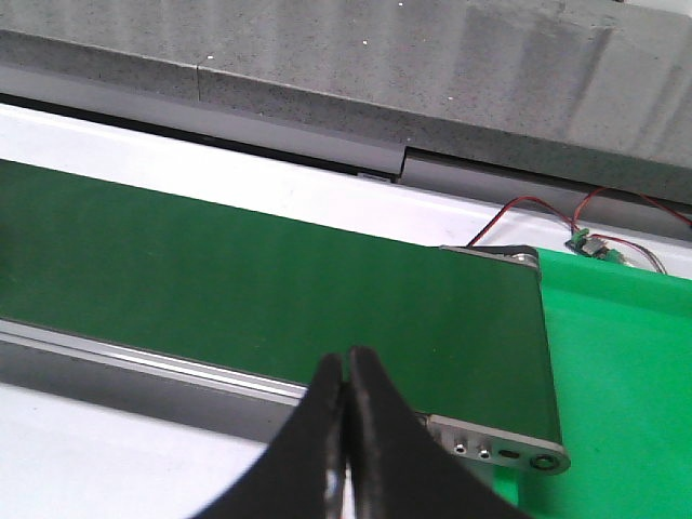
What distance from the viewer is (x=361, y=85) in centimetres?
54.8

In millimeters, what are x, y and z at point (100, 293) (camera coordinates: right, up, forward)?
(-162, -29, 345)

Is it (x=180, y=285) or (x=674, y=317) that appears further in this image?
(x=674, y=317)

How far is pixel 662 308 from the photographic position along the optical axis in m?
0.473

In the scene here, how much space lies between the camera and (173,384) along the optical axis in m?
0.329

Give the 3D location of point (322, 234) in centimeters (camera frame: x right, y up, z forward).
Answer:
(-2.1, 1.1, 41.2)

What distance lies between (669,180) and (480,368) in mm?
319

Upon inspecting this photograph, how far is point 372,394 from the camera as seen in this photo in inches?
3.62

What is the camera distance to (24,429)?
345 millimetres

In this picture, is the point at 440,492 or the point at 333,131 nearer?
the point at 440,492

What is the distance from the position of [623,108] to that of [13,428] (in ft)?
2.061

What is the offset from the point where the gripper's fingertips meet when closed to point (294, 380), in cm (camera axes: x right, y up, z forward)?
(-3.4, -4.6, 19.7)

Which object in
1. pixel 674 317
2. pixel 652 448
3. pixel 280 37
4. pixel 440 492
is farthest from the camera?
pixel 280 37

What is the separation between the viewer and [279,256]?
0.389 meters

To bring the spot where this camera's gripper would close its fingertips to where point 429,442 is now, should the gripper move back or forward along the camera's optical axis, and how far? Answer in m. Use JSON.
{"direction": "back", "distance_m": 0.040}

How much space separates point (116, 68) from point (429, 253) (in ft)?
1.250

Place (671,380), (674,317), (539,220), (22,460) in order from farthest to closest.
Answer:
1. (539,220)
2. (674,317)
3. (671,380)
4. (22,460)

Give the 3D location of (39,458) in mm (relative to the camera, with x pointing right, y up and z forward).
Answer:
(-193, -131, 332)

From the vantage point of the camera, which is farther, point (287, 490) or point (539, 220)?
point (539, 220)

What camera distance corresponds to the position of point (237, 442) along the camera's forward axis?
353 millimetres

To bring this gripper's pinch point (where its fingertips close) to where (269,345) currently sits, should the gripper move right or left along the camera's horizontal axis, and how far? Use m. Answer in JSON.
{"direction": "left", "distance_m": 0.051}

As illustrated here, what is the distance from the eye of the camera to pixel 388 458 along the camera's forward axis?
0.073 metres

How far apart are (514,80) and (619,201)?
179mm

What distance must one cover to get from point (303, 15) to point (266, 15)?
4.8cm

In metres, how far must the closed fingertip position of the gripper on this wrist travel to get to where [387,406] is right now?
0.030

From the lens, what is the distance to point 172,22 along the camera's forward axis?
0.613 m

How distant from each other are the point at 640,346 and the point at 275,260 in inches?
12.24
